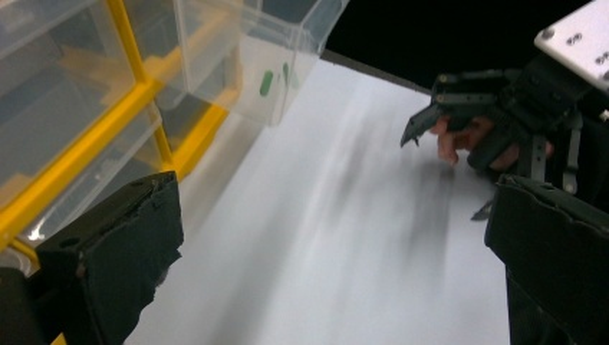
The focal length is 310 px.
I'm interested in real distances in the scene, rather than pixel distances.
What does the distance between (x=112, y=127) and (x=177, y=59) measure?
6.0 cm

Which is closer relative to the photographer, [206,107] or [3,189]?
[3,189]

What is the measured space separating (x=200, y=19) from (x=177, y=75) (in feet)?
0.176

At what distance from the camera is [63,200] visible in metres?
0.179

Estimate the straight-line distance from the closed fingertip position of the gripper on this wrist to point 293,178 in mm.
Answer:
226

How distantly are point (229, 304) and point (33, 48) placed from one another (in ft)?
0.694

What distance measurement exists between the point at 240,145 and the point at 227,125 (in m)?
0.034

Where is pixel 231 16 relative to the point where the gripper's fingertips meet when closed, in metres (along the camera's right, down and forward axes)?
(-0.047, -0.088, 0.046)

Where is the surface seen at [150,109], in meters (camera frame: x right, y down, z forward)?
(-0.113, -0.046, 0.227)

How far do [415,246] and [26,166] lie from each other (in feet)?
1.016

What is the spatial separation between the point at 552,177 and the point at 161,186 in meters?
0.277

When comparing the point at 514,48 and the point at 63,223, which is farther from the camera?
the point at 514,48

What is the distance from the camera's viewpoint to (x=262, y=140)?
1.185 feet

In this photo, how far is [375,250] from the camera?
30.6 centimetres

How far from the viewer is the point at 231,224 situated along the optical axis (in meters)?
0.298

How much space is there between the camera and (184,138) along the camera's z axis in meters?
0.312

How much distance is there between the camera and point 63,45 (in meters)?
0.155

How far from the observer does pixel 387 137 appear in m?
0.395

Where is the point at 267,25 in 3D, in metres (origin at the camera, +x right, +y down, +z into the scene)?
(-0.019, -0.075, 0.157)

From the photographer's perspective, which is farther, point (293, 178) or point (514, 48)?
point (514, 48)

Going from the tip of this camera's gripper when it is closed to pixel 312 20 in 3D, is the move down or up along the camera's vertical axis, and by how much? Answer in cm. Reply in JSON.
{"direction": "up", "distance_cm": 8.7}

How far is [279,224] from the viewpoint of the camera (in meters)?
0.305

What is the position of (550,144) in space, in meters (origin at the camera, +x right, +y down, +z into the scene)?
(0.198, -0.023, 0.248)

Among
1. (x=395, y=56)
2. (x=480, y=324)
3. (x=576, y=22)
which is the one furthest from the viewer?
(x=395, y=56)

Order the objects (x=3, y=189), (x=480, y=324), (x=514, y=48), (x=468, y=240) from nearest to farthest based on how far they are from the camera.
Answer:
(x=3, y=189)
(x=480, y=324)
(x=468, y=240)
(x=514, y=48)

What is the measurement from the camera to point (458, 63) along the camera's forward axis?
1.217m

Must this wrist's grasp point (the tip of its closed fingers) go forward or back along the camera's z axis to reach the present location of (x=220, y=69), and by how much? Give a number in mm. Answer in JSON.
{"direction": "forward", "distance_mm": 78}
